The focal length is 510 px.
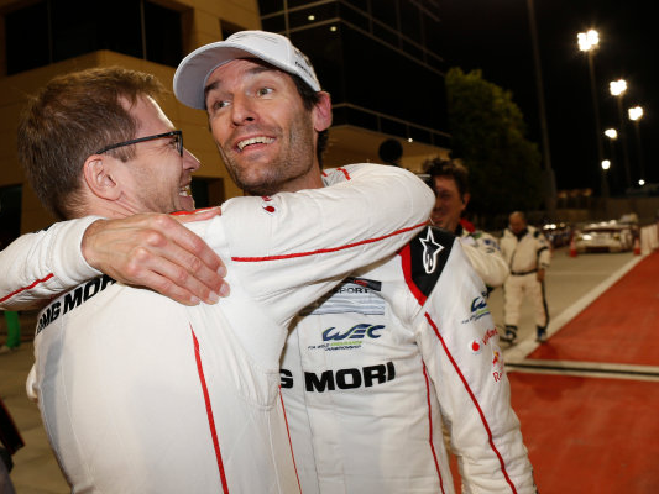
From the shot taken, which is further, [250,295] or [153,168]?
[153,168]

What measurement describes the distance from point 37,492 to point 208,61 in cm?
396

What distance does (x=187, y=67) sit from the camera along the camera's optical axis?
1926 mm

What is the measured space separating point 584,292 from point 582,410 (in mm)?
7706

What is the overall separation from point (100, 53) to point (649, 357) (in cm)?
1259

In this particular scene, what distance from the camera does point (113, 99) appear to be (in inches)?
57.0

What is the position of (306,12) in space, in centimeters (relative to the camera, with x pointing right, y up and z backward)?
(-78, 777, -1690)

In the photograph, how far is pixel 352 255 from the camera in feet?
4.17

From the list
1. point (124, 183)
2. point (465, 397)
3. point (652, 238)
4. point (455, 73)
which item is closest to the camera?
point (124, 183)

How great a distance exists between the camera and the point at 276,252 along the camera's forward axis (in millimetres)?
1132

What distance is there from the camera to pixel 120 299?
1.17 meters

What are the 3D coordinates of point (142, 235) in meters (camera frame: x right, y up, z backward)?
(-0.41, 0.03, -1.11)

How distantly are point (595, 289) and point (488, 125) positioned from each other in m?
21.5

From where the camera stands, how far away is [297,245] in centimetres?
116

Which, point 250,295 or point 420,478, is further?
point 420,478

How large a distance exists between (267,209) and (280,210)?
1.2 inches

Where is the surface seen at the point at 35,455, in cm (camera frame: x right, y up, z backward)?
(-277, -196, -480)

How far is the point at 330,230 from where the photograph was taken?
1211 mm

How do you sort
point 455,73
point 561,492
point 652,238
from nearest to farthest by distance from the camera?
point 561,492 → point 652,238 → point 455,73

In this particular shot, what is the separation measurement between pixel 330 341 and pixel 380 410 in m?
0.28

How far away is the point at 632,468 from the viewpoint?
4023mm

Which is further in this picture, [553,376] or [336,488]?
[553,376]

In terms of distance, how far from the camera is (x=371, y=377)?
1.73m
